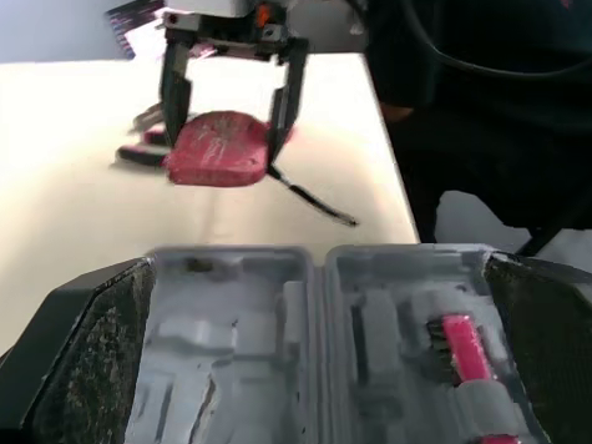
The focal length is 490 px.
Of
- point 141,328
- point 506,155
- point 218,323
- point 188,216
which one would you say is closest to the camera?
point 141,328

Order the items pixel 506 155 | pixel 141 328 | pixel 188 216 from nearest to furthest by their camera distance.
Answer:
pixel 141 328
pixel 188 216
pixel 506 155

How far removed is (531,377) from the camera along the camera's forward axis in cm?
8.7

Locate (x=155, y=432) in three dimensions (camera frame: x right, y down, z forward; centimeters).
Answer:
(-6.4, 9.5, 21.9)

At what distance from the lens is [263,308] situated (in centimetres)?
28.4

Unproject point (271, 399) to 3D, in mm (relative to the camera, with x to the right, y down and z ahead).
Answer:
(-12, 85, 235)

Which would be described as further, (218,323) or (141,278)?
(218,323)

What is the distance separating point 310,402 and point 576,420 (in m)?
0.17

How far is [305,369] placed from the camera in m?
0.25

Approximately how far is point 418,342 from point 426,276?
0.173ft

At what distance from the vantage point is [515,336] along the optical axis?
9.3 centimetres

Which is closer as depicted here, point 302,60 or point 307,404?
point 307,404

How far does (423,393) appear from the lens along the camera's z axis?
0.24 m

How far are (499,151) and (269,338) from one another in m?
0.73

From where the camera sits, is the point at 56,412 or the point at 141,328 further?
the point at 141,328

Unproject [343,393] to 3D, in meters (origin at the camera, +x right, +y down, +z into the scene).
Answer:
(0.023, 0.083, 0.238)

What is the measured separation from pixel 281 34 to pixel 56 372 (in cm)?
25.1

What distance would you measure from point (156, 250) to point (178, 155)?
0.07 metres

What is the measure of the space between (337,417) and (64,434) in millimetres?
184

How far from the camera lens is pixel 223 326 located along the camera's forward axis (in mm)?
272

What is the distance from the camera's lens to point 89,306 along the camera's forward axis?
70 millimetres

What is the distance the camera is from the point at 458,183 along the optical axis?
930mm

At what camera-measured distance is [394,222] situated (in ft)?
1.23
